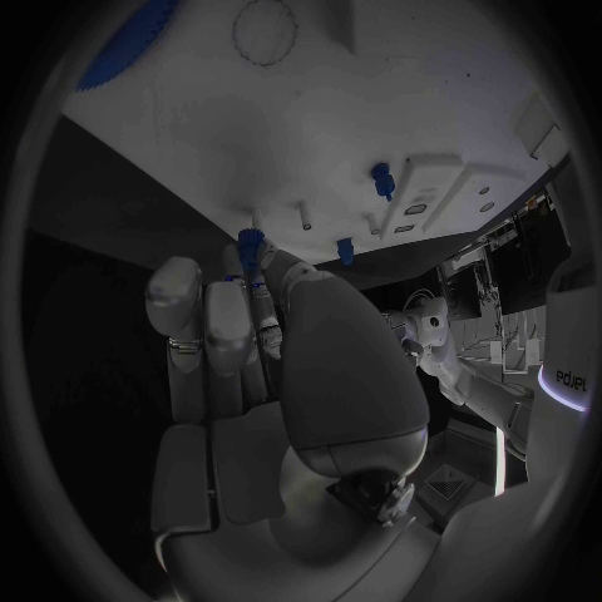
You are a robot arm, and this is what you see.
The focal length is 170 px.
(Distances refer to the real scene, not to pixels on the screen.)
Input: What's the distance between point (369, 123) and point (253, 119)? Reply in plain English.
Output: It comes to 63 millimeters.
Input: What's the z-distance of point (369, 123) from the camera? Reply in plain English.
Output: Point (369, 123) sits about 70 millimeters away.
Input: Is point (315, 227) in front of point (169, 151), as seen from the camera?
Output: Nope.
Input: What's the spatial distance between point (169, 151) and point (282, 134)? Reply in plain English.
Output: It comes to 62 millimeters.
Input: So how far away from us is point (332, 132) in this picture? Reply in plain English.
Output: Looks like 76 millimeters.
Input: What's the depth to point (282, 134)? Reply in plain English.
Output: Approximately 74 millimeters.
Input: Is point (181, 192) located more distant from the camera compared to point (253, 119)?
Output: Yep.
